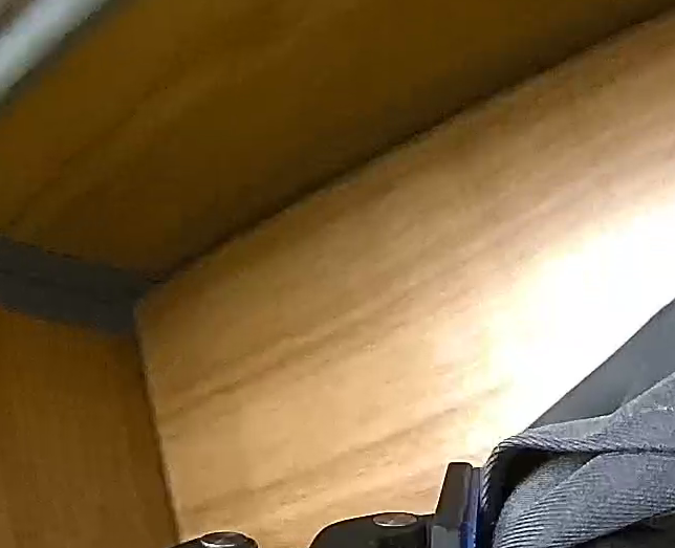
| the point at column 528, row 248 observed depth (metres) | 0.232 |
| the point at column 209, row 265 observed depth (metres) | 0.304 |
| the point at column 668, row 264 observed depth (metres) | 0.208 |
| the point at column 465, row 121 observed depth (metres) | 0.254 |
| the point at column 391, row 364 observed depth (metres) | 0.250 |
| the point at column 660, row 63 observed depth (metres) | 0.222 |
